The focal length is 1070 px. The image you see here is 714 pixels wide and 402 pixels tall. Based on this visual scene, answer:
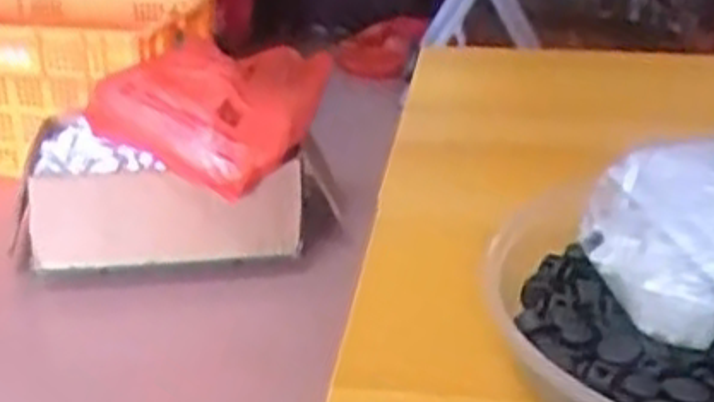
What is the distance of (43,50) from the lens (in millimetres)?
1691

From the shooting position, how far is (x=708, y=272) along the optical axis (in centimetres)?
43.1

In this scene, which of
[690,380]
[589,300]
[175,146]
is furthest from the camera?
[175,146]

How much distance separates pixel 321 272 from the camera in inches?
62.54

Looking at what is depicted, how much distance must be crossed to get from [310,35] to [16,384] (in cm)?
103.7

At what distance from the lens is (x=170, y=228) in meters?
1.494

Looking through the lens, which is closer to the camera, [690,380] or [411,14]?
[690,380]

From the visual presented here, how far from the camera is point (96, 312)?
5.669ft

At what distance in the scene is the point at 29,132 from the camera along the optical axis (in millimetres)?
1733

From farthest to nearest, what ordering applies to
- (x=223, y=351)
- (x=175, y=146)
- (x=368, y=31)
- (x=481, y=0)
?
(x=368, y=31) → (x=481, y=0) → (x=223, y=351) → (x=175, y=146)

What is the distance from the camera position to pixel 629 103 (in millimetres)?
856

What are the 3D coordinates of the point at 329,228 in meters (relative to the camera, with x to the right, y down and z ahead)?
(-0.043, 0.043, 1.691)

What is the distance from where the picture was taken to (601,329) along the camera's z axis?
0.461m

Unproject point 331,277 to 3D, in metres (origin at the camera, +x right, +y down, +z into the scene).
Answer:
(-0.038, 0.114, 1.578)

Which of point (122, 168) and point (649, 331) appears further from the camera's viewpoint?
point (122, 168)

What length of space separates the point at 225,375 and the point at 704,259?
126.1 cm

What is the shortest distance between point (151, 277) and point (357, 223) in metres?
0.351

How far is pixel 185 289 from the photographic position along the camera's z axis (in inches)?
66.71

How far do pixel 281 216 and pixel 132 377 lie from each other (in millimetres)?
374

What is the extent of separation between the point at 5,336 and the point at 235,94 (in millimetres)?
627

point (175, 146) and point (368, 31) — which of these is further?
point (368, 31)

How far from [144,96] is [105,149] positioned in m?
0.106

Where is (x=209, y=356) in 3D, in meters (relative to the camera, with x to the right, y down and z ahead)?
(-0.227, 0.240, 1.640)
